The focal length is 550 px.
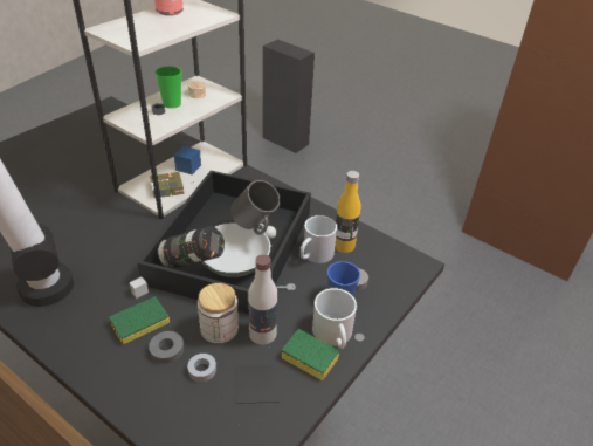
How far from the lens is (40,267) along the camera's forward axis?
1205 millimetres

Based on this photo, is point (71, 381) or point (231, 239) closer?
point (71, 381)

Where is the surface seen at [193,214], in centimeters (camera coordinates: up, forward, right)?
(2.2, 150.5, -28.1)

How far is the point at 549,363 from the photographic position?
2305 mm

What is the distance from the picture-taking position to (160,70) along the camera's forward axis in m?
1.470

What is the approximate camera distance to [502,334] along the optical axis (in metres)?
2.419

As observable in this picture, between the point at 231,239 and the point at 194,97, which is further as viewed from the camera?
the point at 194,97

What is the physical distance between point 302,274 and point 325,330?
22.4 cm

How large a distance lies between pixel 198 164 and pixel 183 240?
0.464 meters

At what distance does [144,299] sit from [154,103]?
55.0 cm

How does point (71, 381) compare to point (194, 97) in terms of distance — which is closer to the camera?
point (71, 381)

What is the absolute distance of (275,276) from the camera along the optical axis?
4.340 feet

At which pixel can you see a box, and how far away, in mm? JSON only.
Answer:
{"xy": [169, 184], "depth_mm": 1571}

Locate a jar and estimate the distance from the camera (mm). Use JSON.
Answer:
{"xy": [192, 247], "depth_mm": 1246}

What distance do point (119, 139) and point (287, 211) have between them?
64.8cm

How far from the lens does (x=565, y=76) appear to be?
2210mm

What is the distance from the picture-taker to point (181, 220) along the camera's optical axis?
4.724ft

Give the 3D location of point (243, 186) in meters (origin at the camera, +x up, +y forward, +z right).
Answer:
(0.103, 1.559, -0.149)

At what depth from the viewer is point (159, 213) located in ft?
4.917
